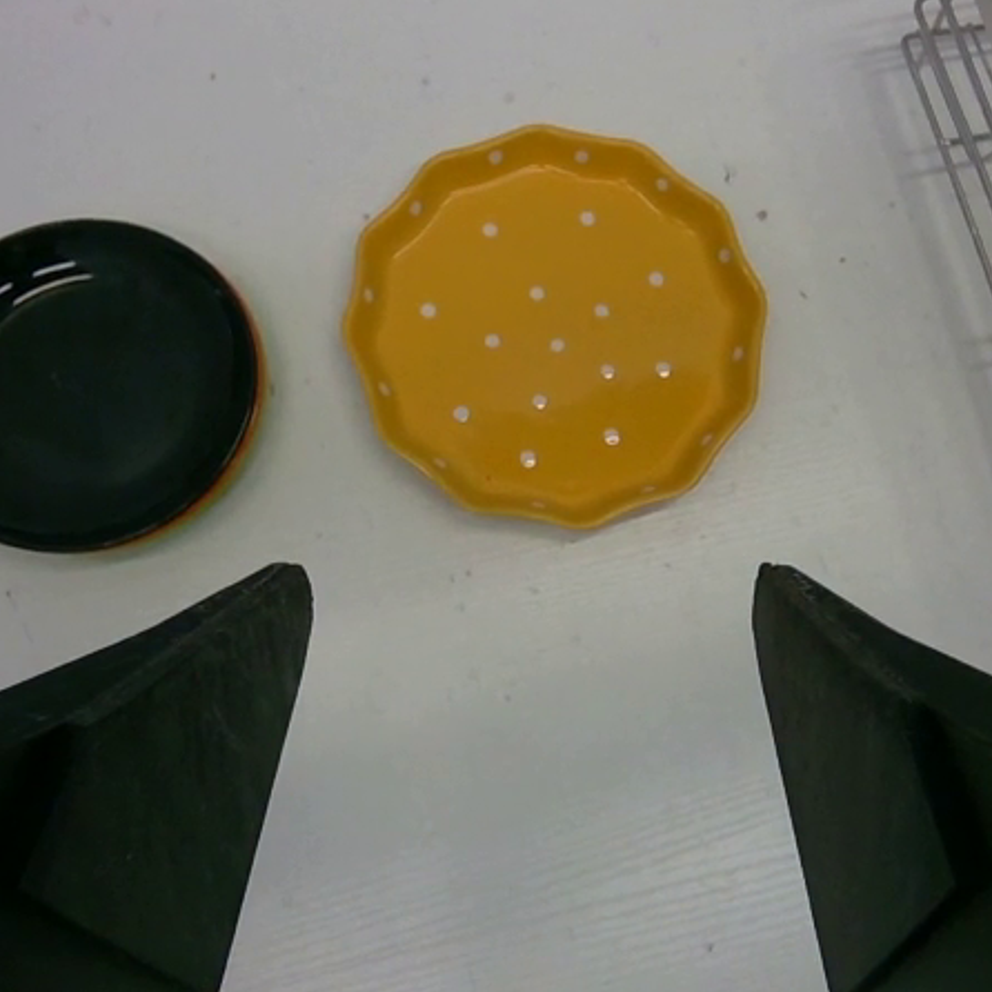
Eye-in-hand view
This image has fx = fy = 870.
How wide should I open the fingers to get around the orange plate located at (x=552, y=330) (centimeters)? 18.7
Distance of the black plate located at (x=78, y=370) relative to the orange plate located at (x=552, y=330) (centimeters)? 21.3
What's the distance from my viewpoint to the black plate located at (x=78, y=370) (centimeters)? 38.3
